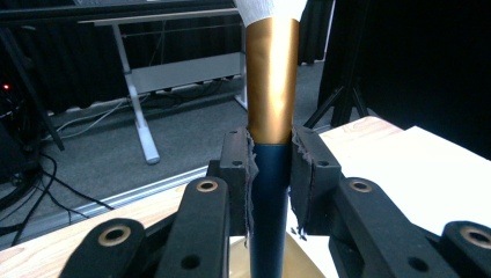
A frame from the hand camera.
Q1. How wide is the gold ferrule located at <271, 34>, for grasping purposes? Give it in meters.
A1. 0.018 m

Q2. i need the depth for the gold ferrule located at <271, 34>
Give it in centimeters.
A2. 8.4 cm

